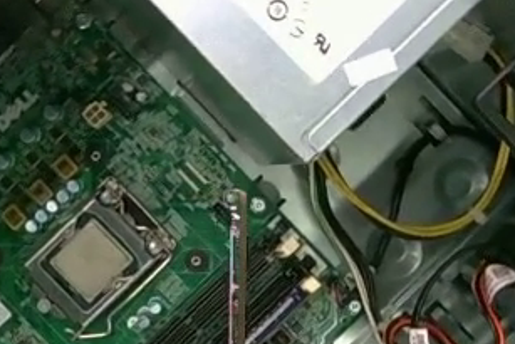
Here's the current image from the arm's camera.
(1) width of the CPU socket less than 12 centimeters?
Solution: yes
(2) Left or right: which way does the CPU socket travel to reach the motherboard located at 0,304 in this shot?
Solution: left
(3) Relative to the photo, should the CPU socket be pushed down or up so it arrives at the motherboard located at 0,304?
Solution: down
